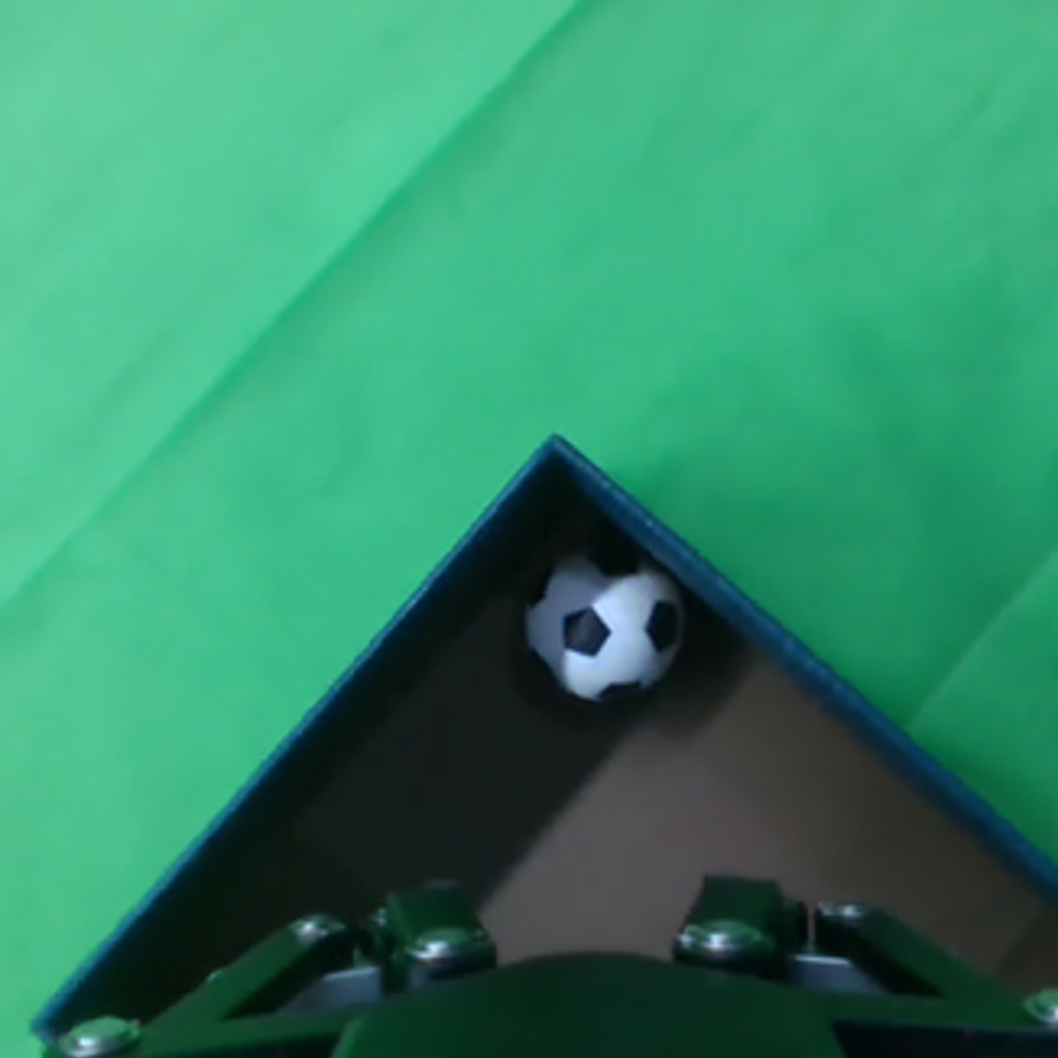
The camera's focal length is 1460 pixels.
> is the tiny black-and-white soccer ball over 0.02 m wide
yes
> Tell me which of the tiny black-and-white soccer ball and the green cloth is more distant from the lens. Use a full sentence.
Of the tiny black-and-white soccer ball and the green cloth, the one farther from the camera is the green cloth.
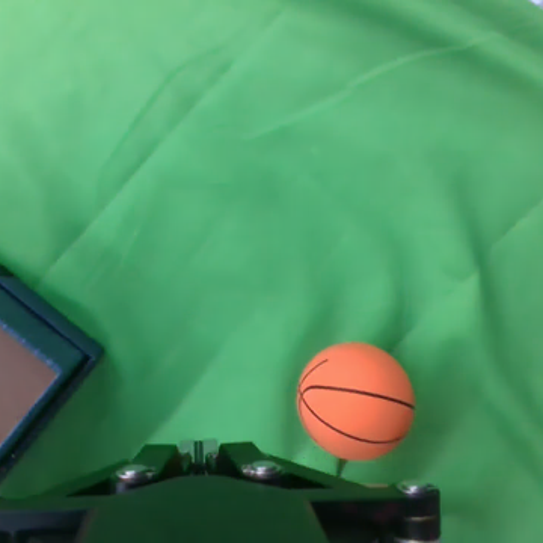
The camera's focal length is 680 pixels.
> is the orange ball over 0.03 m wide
yes
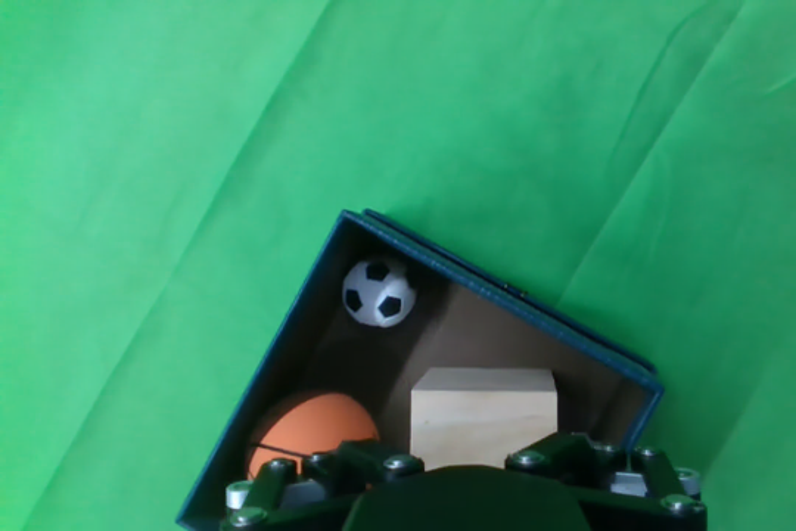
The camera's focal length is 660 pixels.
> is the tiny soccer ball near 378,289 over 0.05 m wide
no
